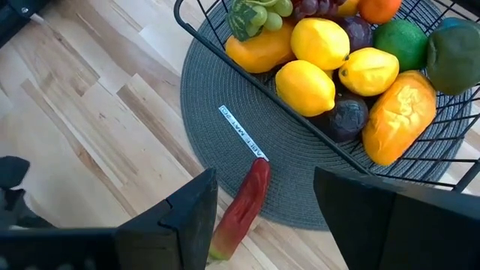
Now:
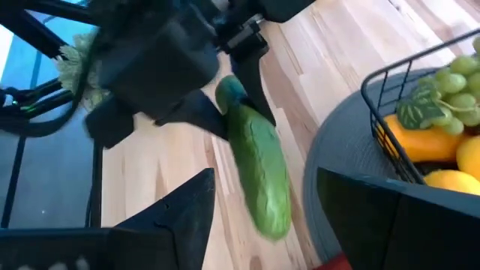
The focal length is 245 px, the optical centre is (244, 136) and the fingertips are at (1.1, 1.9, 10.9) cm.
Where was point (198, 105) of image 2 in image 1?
out of view
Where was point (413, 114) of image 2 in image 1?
[237, 23]
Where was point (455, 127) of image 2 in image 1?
[276, 22]
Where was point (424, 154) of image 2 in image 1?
[270, 58]
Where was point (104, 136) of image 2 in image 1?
out of view
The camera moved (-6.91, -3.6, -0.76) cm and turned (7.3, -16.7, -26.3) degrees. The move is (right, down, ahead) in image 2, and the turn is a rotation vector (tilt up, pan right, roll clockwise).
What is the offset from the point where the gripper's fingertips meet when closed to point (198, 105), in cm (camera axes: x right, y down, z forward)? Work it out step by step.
Same point in image 1: out of view, so can't triangulate
Depth by eye ≈ 17.9 cm
Right of the camera = (x − centre x) × depth ÷ focal length = (198 − 244) × 17.9 ÷ 245 = -3.4 cm
Down from the camera = (y − centre y) × depth ÷ focal length = (105 − 136) × 17.9 ÷ 245 = -2.3 cm
Offset = (right, down, depth) − fingertips = (-3.4, -2.3, 17.9) − (1.1, 1.9, 10.9) = (-4.5, -4.2, 7.0) cm
Between the fingers? no
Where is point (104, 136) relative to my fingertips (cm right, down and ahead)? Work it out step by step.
Same point in image 1: out of view, so can't triangulate
Depth by eye ≈ 15.9 cm
Right of the camera ≈ -9.2 cm
Down from the camera ≈ 0.1 cm
Offset = (right, down, depth) − fingertips = (-9.2, 0.1, 15.9) − (1.1, 1.9, 10.9) = (-10.3, -1.8, 5.0) cm
Between the fingers? no
